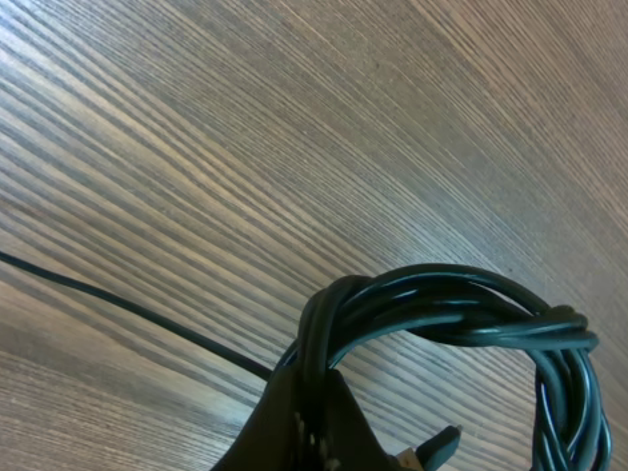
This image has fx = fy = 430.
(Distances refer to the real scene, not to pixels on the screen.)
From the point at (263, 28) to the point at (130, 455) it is twenty-five centimetres.
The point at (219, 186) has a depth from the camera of twenty-three centimetres.
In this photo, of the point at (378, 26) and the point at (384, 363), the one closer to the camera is the point at (378, 26).
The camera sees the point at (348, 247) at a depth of twenty-six centimetres.
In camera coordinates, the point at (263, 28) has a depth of twenty-one centimetres.
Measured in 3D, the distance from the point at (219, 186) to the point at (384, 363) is sixteen centimetres.
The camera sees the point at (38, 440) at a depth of twenty-three centimetres.
